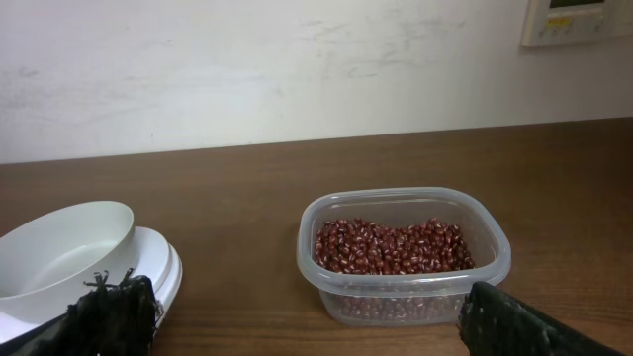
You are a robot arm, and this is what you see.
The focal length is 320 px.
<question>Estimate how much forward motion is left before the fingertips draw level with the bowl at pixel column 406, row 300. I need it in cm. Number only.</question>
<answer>10.7</answer>
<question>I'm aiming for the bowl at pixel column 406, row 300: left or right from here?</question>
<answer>right</answer>
